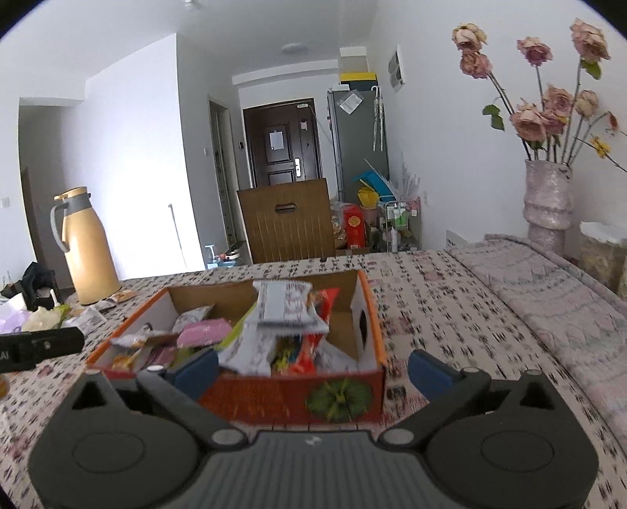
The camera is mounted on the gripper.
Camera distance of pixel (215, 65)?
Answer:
It's about 2.988 meters away.
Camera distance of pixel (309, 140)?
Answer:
It's about 4.336 meters away.
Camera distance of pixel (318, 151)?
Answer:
It's about 4.399 meters away.
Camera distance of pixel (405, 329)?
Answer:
It's about 0.390 meters away.
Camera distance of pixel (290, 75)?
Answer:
It's about 3.743 meters away.
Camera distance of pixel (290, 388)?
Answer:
It's about 0.229 meters away.
